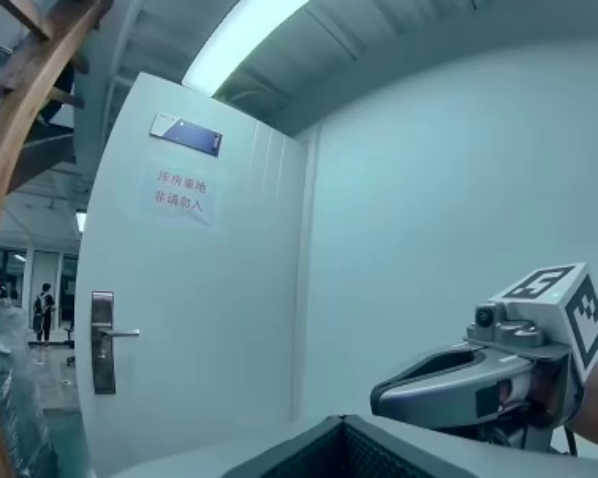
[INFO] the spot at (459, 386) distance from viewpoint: 104 mm
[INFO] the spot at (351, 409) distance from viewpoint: 823 mm
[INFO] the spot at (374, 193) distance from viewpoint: 1023 mm
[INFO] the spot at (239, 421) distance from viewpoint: 862 mm
